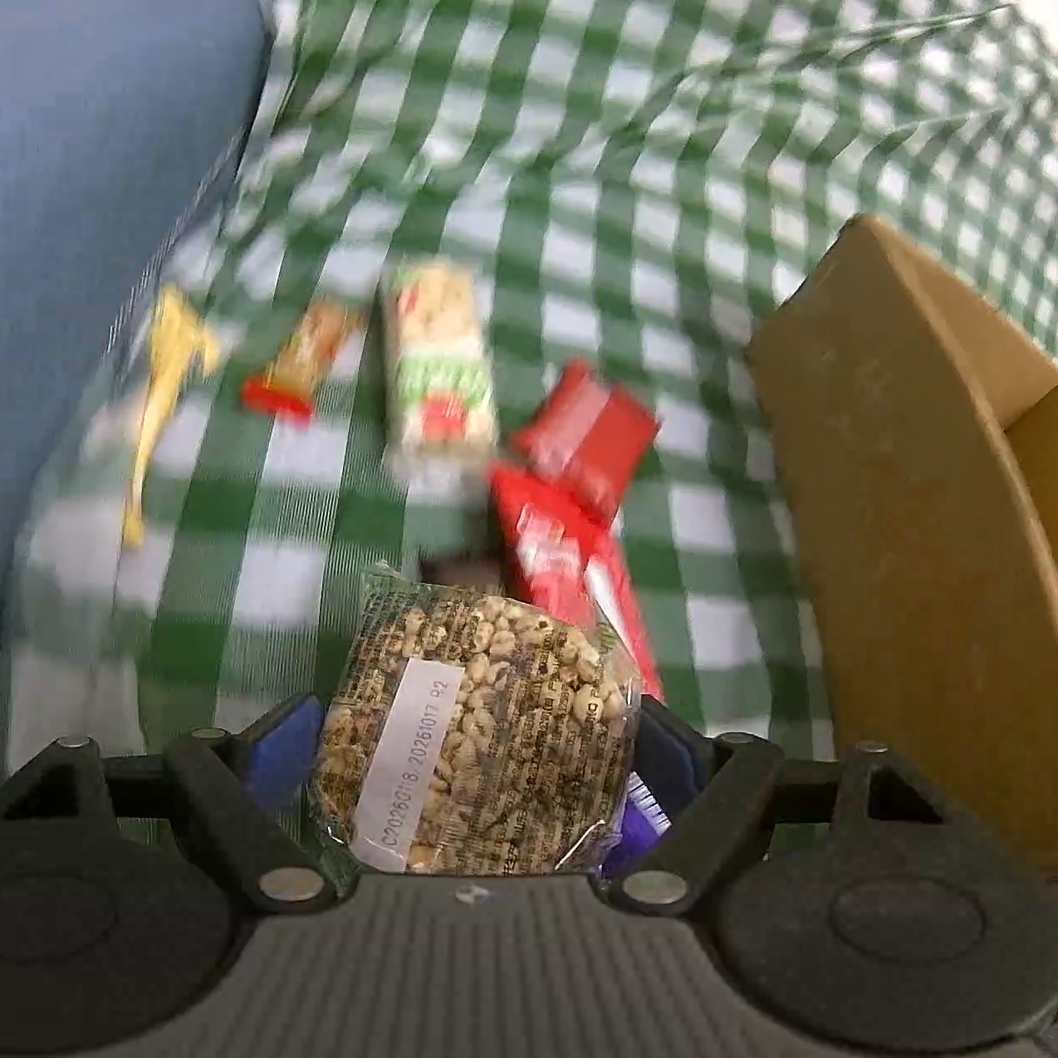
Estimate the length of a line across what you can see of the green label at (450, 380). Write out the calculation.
Physical size ≈ 3.9 cm
Edges: (394, 378), (490, 383)
Size in pixels = √((490 − 394)² + (383 − 378)²) = 96 px
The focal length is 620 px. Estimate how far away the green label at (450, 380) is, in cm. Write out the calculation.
Distance = focal length × physical size / size in pixels = 620 × 3.9 / 96 = 25.2 cm
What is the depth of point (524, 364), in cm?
29.4
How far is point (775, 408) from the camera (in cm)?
32.6
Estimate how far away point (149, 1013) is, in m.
0.038
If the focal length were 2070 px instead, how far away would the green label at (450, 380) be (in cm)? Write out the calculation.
Distance = focal length × physical size / size in pixels = 2070 × 3.9 / 96 = 84.1 cm
